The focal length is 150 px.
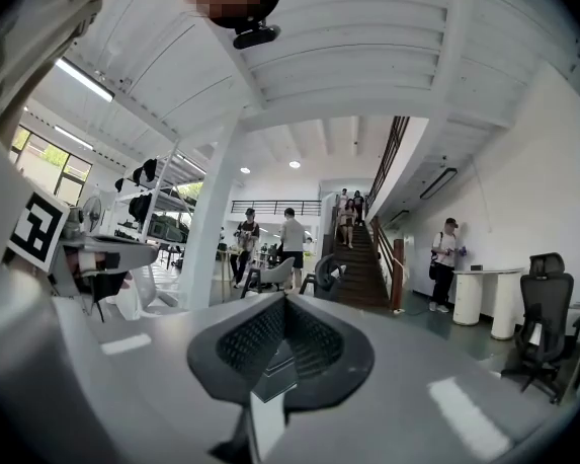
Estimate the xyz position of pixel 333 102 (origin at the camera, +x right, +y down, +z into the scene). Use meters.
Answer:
(0.452, -1.316, 1.221)

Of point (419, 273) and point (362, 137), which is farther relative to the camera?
point (362, 137)

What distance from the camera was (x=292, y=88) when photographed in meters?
1.31

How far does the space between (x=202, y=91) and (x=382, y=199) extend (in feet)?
13.41

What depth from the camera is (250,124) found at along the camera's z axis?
5.376ft

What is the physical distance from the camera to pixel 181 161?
4.273 feet

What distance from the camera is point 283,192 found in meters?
6.66

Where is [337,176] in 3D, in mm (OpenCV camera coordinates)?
(2057, -2359, 6127)

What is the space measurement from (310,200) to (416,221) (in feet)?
13.17

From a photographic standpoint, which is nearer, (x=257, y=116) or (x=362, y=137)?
(x=257, y=116)

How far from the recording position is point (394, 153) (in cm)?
263.3

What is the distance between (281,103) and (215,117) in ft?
3.66

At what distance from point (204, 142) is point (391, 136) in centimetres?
374.6

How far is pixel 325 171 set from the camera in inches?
248.13

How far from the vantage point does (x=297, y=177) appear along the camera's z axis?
6.61 metres

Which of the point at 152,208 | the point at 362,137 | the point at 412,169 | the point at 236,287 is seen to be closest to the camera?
the point at 152,208

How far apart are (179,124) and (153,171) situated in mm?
1453

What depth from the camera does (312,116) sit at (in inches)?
56.45

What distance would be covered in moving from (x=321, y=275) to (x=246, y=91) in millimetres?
1885

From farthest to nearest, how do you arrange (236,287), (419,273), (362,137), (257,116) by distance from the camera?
(362,137)
(419,273)
(236,287)
(257,116)

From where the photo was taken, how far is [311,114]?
1423mm

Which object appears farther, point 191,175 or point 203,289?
point 191,175

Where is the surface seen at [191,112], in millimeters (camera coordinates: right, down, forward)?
(-1484, -1759, 1653)
